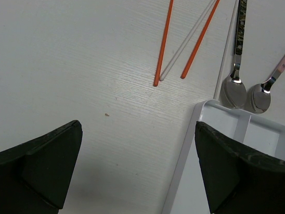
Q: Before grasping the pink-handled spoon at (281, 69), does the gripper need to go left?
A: Nope.
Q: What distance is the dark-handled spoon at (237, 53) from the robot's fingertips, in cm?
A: Something like 28.1 centimetres.
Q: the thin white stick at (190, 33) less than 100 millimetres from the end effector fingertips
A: Nope.
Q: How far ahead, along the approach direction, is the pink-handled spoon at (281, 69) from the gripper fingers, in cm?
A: Still 19.4 centimetres.
